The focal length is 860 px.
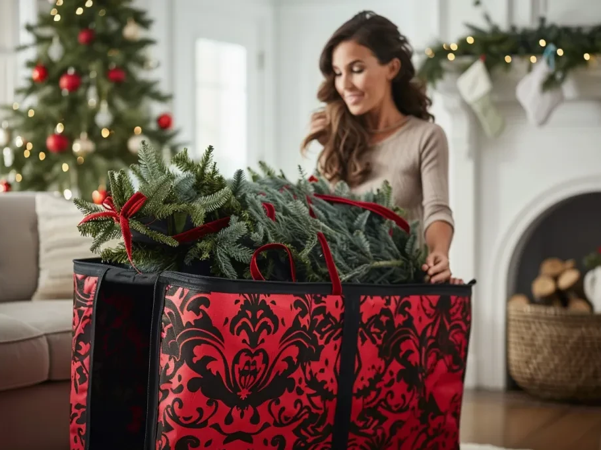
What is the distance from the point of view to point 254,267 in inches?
54.8

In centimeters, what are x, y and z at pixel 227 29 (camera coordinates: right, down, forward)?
(-50, -135, 591)

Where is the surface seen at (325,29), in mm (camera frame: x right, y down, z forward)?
(179, -1391, 6124)

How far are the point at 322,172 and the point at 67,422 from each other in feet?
3.78

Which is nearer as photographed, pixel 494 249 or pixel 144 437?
pixel 144 437

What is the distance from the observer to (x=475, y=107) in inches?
164

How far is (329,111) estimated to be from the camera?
218 centimetres

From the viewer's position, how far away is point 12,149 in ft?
15.1

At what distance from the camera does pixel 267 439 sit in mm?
1385

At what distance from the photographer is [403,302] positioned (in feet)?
5.00

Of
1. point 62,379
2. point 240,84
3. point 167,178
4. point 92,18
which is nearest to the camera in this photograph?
point 167,178

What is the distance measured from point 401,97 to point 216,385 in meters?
1.10

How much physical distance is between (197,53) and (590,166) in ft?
8.85

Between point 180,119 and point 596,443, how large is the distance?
3424 millimetres

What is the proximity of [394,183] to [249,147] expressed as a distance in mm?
4133

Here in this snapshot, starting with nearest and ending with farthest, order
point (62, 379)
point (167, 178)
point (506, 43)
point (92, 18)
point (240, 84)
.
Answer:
1. point (167, 178)
2. point (62, 379)
3. point (506, 43)
4. point (92, 18)
5. point (240, 84)

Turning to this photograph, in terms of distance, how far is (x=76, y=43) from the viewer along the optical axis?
15.4 feet

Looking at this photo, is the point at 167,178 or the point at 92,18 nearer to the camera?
the point at 167,178

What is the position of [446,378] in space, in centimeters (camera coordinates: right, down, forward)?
(28, 29, 163)

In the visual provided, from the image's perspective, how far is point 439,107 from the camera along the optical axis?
4646 millimetres

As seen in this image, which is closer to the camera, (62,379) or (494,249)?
(62,379)

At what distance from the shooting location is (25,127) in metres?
4.61

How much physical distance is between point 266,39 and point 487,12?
91.3 inches
